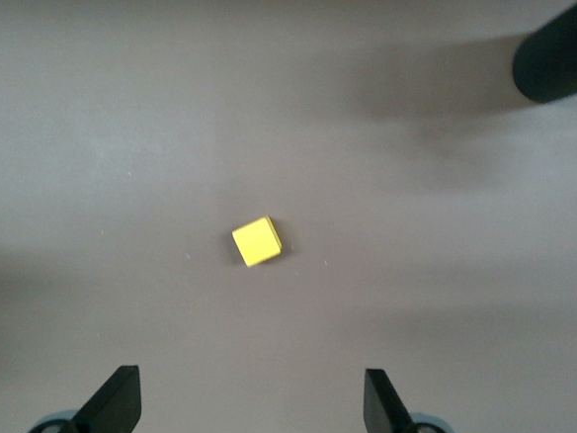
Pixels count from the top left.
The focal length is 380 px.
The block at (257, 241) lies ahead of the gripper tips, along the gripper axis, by 34.7 centimeters.
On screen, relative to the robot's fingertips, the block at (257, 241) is higher.
